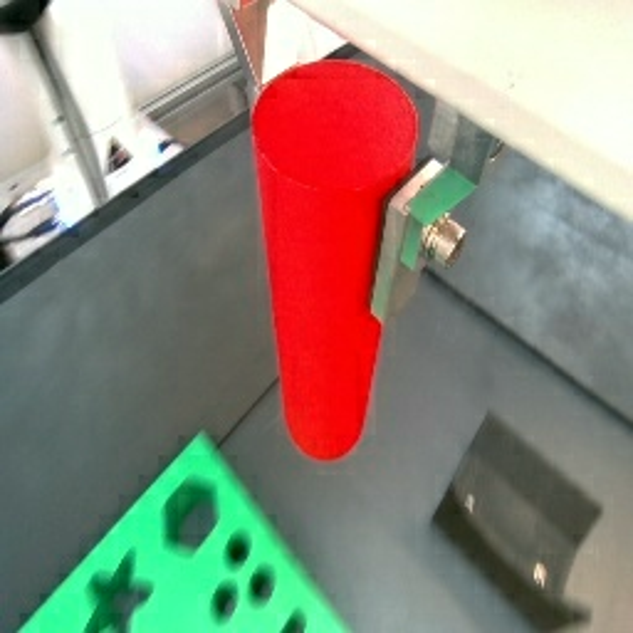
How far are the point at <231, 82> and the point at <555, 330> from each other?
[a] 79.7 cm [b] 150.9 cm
a

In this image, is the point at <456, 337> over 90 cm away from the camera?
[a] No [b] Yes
a

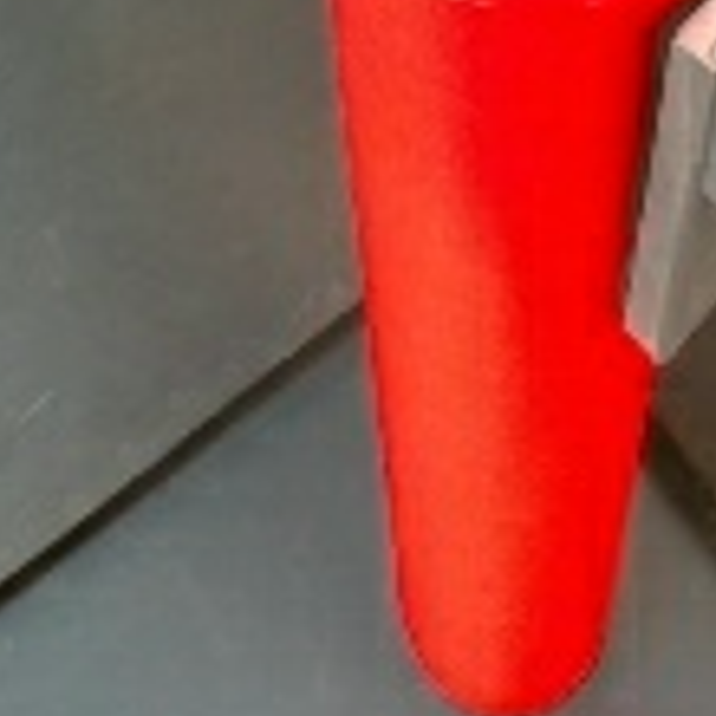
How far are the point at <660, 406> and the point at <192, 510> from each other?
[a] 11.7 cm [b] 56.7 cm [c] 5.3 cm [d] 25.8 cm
a

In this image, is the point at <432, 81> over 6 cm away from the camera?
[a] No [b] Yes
b

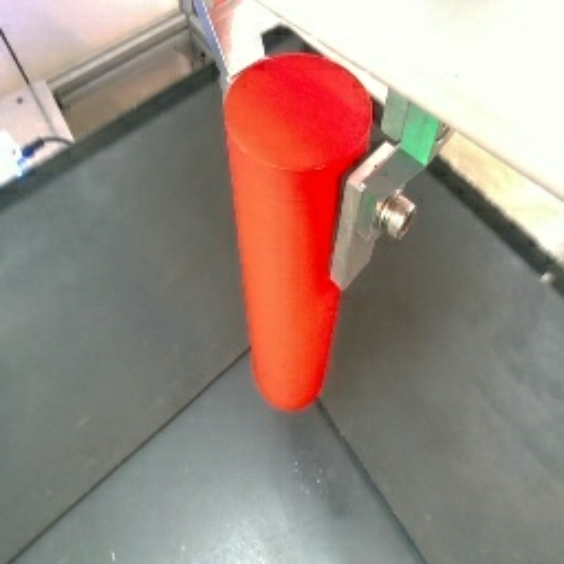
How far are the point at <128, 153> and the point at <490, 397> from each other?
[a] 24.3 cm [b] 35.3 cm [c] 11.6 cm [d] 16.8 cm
b

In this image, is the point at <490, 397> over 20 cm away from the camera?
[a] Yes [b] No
a

